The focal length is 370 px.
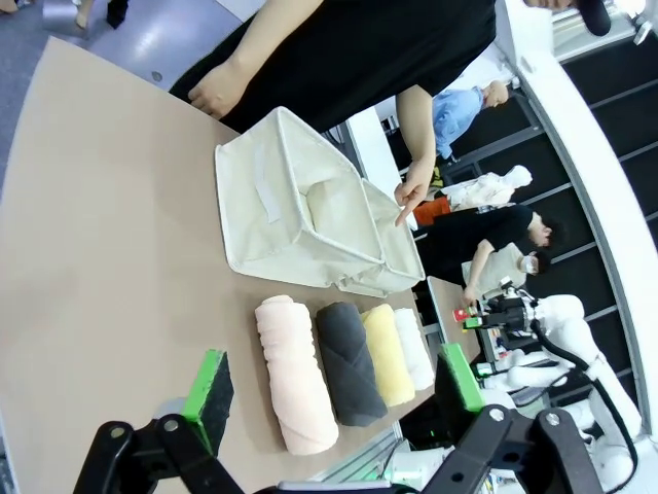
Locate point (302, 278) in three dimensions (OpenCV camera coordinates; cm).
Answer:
(-4.3, 4.3, 63.0)

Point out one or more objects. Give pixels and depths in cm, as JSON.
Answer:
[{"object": "pink towel", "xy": [293, 372], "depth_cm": 45.7}]

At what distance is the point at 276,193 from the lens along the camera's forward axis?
19.59 inches

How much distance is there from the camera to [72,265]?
30.0 centimetres

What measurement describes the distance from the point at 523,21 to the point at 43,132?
3.858 metres

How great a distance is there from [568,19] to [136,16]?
4.246m

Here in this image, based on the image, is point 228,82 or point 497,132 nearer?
point 228,82

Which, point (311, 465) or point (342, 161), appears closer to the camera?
point (311, 465)

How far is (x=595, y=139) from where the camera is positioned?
3231mm

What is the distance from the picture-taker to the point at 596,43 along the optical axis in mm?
3030

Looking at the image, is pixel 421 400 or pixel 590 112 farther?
pixel 590 112

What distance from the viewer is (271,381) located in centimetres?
46.9

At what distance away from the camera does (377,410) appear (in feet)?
1.839

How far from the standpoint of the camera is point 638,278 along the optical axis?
2.885 metres

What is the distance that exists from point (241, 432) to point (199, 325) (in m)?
0.139

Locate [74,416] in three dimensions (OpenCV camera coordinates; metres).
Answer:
(-0.219, 0.141, 0.247)

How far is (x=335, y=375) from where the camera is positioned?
0.581 metres

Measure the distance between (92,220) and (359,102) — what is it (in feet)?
1.879
